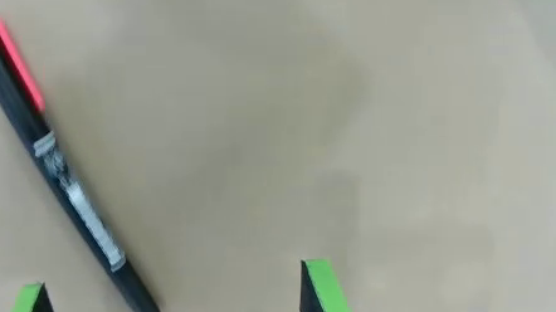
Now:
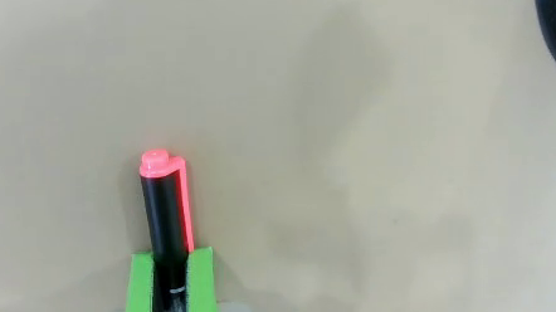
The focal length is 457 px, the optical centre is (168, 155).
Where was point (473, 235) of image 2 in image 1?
[396, 89]
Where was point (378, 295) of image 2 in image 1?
[295, 162]
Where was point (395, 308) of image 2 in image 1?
[323, 182]
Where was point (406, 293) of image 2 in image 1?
[332, 162]
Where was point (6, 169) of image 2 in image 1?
out of view
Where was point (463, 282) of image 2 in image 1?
[402, 150]
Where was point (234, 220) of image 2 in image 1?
[112, 76]
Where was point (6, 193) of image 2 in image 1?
out of view
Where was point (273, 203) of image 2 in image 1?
[146, 53]
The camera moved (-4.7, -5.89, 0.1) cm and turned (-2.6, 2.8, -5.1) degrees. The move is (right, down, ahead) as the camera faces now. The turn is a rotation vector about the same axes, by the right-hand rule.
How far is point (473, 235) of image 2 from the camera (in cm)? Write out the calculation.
In image 1: (396, 89)
Lens distortion: too large to triangulate
Depth by eye ≈ 16.0 cm
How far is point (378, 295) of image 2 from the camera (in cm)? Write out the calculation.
In image 1: (295, 162)
Lens distortion: too large to triangulate
Depth by eye ≈ 17.0 cm
